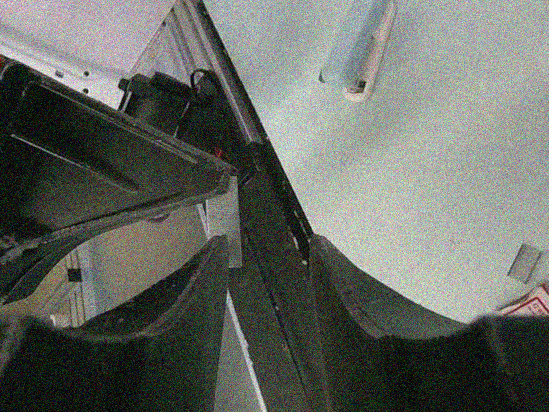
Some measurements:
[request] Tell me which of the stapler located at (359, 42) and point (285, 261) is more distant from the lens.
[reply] Point (285, 261)
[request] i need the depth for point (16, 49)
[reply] About 0.426 metres
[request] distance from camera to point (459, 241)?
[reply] About 0.330 metres
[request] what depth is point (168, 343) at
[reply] About 0.064 metres
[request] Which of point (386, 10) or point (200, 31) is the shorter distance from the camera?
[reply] Point (386, 10)
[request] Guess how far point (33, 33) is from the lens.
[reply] About 0.650 metres
